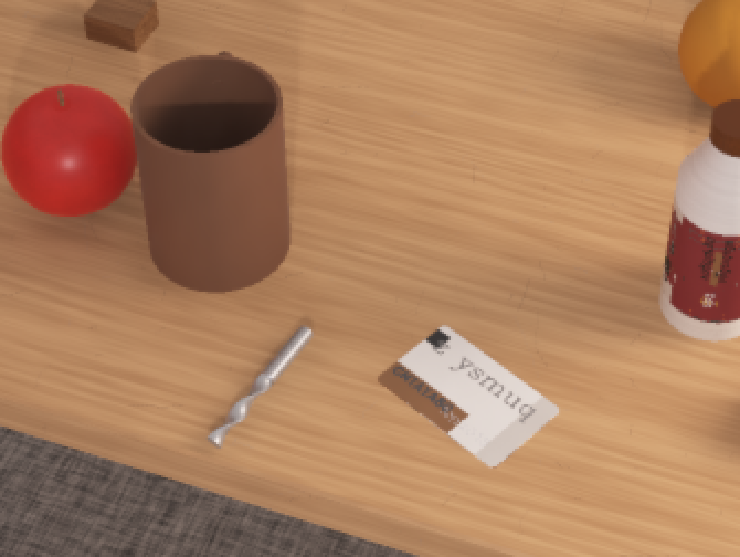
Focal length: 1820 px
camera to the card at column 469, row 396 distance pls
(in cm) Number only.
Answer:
97.5
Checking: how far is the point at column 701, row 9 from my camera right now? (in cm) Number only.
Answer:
109.5
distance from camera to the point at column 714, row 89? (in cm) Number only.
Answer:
108.9
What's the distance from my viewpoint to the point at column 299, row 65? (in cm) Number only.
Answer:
116.0
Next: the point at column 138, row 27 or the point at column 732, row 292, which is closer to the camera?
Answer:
point at column 732, row 292
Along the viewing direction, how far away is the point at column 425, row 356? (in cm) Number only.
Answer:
99.4
